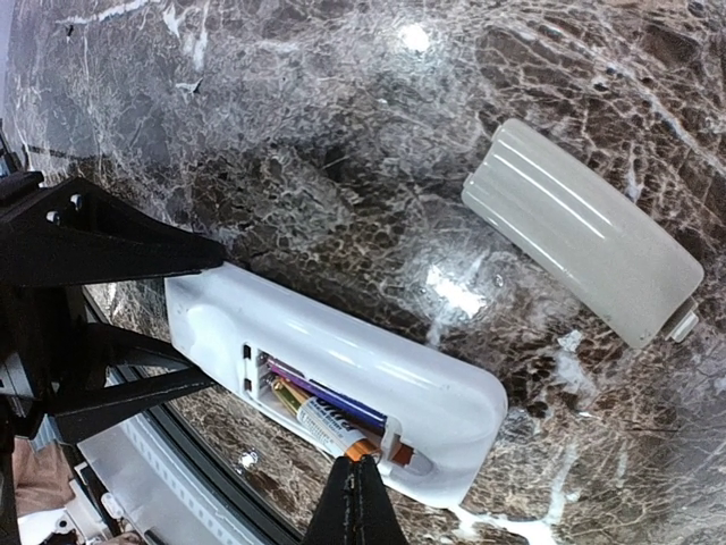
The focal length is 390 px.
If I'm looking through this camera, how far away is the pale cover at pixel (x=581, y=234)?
7.2 cm.
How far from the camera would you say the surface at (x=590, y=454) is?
8.8 cm.
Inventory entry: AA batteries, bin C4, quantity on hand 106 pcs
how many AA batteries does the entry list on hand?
The entry lists 106 pcs on hand.
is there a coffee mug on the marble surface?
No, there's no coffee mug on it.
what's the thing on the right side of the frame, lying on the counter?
A pale grey plastic cover
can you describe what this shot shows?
A black gripper is at a white plastic case with its compartment open, showing batteries inside, while a pale cover lies nearby on a brown marbled surface.
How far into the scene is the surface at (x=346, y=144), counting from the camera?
10.3 cm.
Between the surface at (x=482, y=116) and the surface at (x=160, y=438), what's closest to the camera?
The surface at (x=482, y=116).
